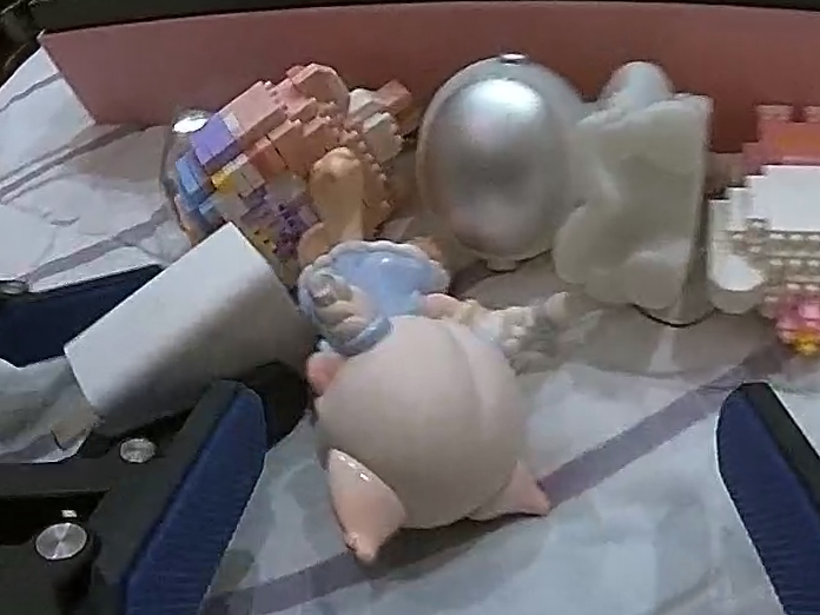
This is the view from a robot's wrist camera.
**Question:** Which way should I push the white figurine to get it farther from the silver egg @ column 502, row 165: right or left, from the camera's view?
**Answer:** right

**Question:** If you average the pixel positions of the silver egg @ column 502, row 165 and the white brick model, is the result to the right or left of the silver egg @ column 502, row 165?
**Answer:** right

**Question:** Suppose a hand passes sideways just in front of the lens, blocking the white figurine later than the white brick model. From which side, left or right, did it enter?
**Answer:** right

